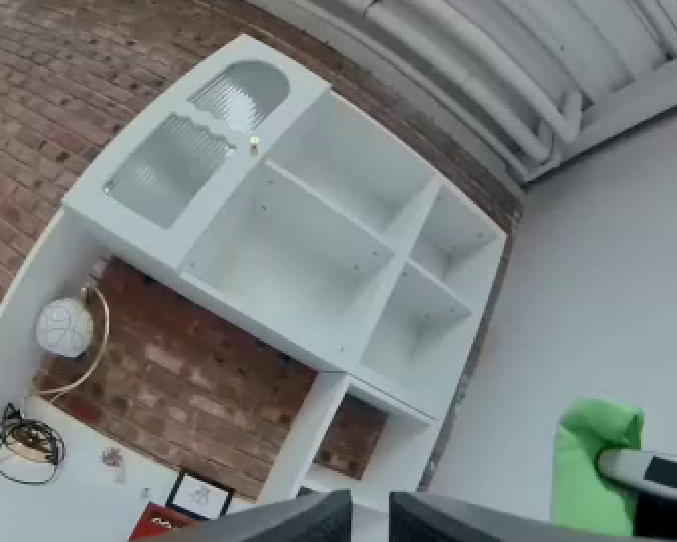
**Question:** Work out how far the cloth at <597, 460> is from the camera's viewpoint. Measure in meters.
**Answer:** 0.162 meters

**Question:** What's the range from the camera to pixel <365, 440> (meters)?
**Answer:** 0.892 meters

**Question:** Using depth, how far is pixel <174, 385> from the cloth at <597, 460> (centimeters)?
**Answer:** 93.3 centimeters

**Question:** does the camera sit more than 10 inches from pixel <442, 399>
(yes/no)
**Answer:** yes

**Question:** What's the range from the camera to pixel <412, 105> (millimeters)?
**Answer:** 1456 millimeters

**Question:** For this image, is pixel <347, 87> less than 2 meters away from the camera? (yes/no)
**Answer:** yes

